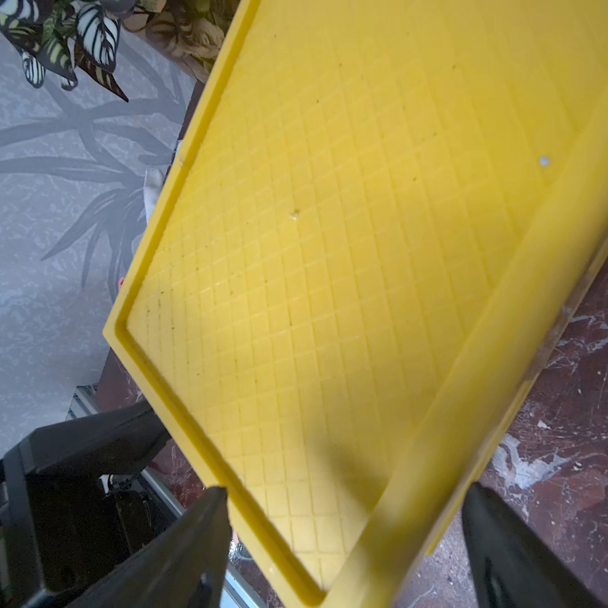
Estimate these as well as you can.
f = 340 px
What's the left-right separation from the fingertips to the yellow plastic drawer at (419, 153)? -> 0.9 in to the right.
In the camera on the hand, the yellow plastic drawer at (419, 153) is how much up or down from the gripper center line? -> 3.1 in up.
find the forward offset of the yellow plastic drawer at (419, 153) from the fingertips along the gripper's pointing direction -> About 2.3 in.
